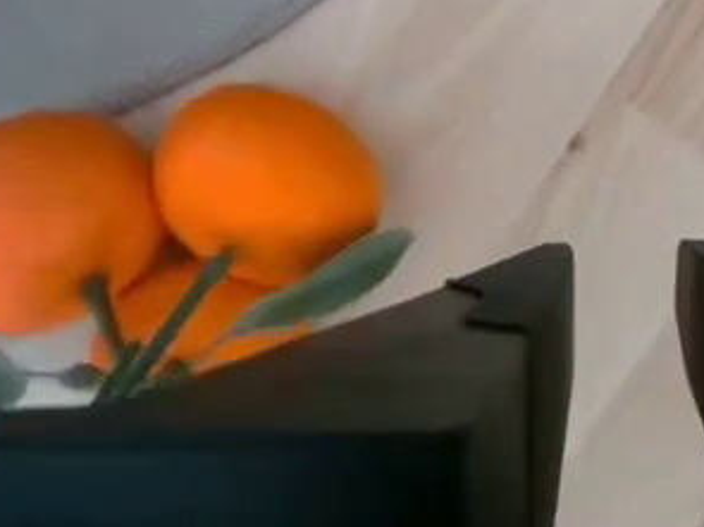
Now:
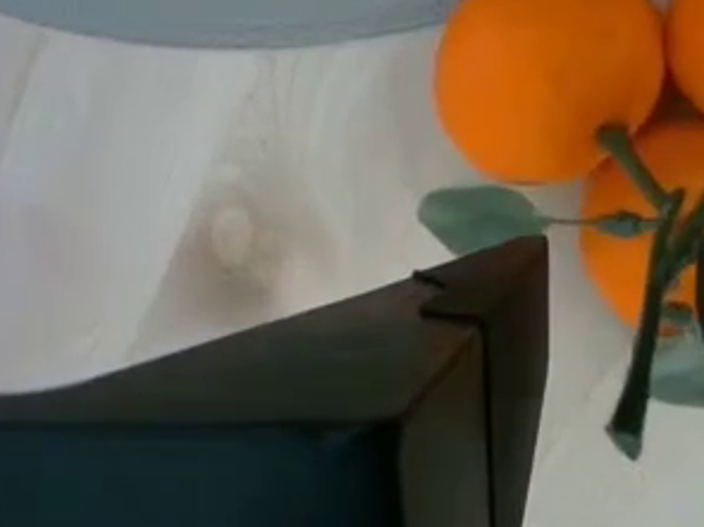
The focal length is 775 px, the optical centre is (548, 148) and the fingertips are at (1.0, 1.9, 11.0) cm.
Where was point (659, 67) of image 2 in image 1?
[144, 220]
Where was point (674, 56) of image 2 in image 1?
[160, 208]
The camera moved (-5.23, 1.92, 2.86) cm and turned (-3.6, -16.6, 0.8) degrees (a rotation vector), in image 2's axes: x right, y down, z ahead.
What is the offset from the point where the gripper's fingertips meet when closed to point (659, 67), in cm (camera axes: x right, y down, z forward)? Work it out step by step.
In image 1: (144, 220)
Lens distortion: small
With the camera's turn undone = (144, 220) rotated by (3.6, 16.6, -0.8) degrees = (400, 170)
Shift in x = 400 - 659 = -259 px
Pixels from centre = 400 - 548 = -148 px
Depth = (focal length * move right - pixels from centre * move ahead) / shift = (775 * (-5.23) - (-148) * 2.86) / (-259) = (-4053.25 - (-423.28)) / (-259) = -3629.97 / (-259) = 14.0 cm
Right of the camera = (x - centre x) * depth / focal length = (659 - 548) * 14.0 / 775 = 2.0 cm
Down from the camera = (y - centre y) * depth / focal length = (67 - 148) * 14.0 / 775 = -1.5 cm
From the fingertips = (right, down, depth) - fingertips = (2.0, -1.5, 14.0) - (1.0, 1.9, 11.0) = (1.0, -3.4, 3.0) cm
Between the fingers? no
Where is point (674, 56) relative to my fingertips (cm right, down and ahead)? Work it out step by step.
In image 1: (160, 208)
Lens distortion: small
With the camera's turn undone = (160, 208) rotated by (3.6, 16.6, -0.8) degrees = (413, 159)
Shift in x = 413 - 674 = -261 px
Pixels from centre = 413 - 548 = -135 px
Depth = (focal length * move right - pixels from centre * move ahead) / shift = (775 * (-5.23) - (-135) * 2.86) / (-261) = (-4053.25 - (-386.1)) / (-261) = -3667.15 / (-261) = 14.1 cm
Right of the camera = (x - centre x) * depth / focal length = (674 - 548) * 14.1 / 775 = 2.3 cm
Down from the camera = (y - centre y) * depth / focal length = (56 - 148) * 14.1 / 775 = -1.7 cm
From the fingertips = (right, down, depth) - fingertips = (2.3, -1.7, 14.1) - (1.0, 1.9, 11.0) = (1.3, -3.6, 3.1) cm
Between the fingers? no
